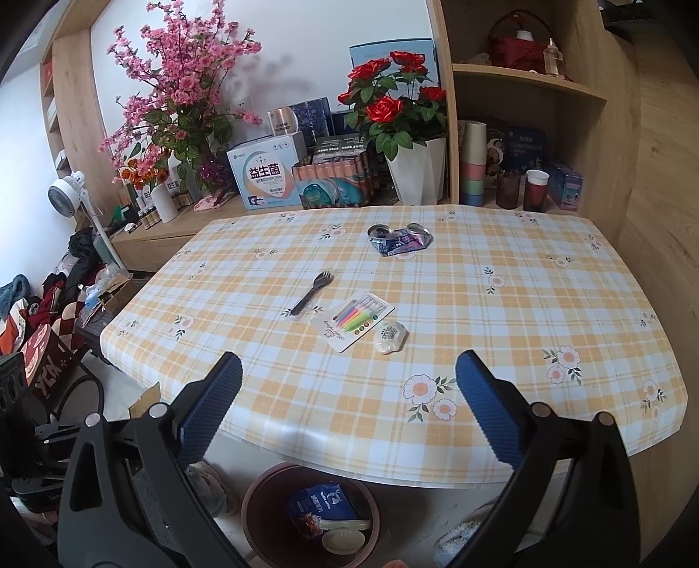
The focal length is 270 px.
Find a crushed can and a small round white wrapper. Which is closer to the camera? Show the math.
Crushed can: at (400, 239), depth ≈ 51.9 cm
Small round white wrapper: at (389, 339), depth ≈ 33.6 cm
Depths: 33.6 < 51.9
Closer to the camera: small round white wrapper
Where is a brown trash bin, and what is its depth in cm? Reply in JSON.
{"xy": [258, 503], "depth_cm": 37.7}
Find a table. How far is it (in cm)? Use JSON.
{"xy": [503, 306], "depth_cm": 35.8}
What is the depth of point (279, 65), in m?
0.783
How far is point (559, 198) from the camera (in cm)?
59.4
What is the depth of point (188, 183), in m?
1.162
